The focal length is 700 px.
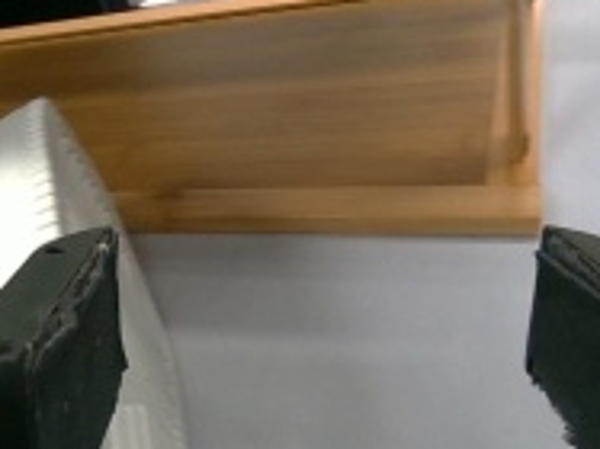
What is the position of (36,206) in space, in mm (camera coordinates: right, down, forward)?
(-69, -5, 181)

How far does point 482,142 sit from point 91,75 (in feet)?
0.885

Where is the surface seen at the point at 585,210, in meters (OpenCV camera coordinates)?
(0.110, -0.006, 0.276)

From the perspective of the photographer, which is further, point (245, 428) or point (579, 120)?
point (579, 120)

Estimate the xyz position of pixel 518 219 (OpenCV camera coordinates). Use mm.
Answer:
(82, -2, 269)

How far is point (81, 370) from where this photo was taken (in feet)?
0.269

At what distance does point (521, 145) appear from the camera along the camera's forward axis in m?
0.288

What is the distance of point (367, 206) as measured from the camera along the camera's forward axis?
0.292 m

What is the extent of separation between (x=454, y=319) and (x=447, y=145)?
0.095 metres

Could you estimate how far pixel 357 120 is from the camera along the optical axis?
13.64 inches

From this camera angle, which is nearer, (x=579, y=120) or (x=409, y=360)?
(x=409, y=360)

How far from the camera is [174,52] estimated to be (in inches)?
17.72

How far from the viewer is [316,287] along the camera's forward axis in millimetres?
277

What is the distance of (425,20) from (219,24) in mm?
141

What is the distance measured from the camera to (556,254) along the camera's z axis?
0.097 meters

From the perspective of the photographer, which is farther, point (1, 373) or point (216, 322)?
point (216, 322)

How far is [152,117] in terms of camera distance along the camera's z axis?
15.64 inches

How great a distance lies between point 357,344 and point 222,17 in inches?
11.71

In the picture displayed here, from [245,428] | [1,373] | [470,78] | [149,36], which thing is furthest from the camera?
[149,36]

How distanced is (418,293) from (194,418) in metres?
0.094

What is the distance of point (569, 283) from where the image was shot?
0.302 feet

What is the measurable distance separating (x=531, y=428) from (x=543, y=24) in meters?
0.245

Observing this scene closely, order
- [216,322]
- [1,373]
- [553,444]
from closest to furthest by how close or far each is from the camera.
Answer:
[1,373] → [553,444] → [216,322]
